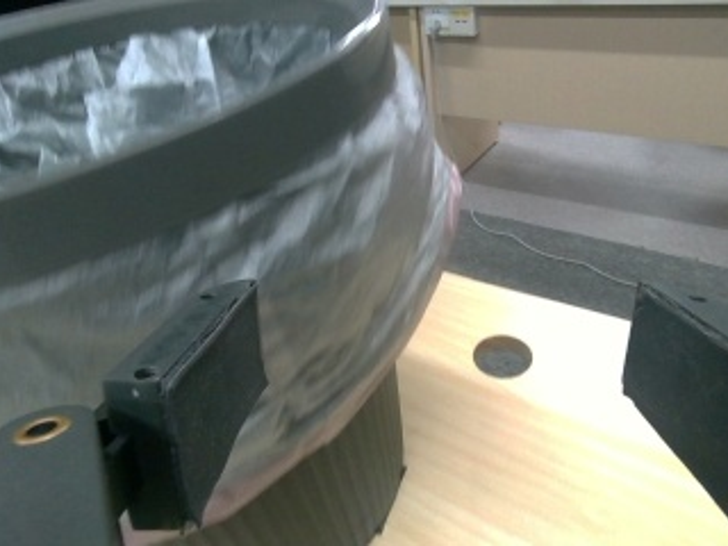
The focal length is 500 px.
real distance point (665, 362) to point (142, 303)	12.1 cm
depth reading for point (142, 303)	13.3 cm
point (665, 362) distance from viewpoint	8.1 cm
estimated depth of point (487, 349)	42.4 cm
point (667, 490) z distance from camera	30.3 cm
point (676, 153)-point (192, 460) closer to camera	point (192, 460)
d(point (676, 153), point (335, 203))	219.8 cm
